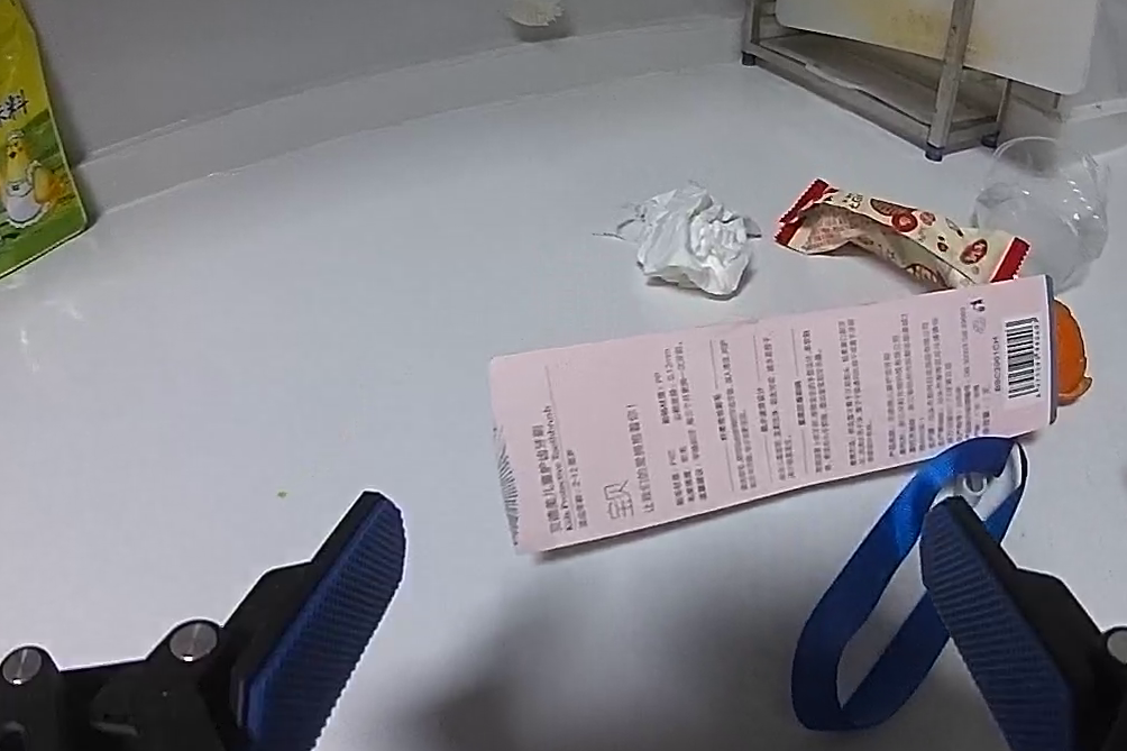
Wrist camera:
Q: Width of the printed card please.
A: approx. 54 millimetres
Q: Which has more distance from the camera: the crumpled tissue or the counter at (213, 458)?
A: the crumpled tissue
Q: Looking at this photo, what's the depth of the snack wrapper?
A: approx. 296 millimetres
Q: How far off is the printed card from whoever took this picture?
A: approx. 203 millimetres
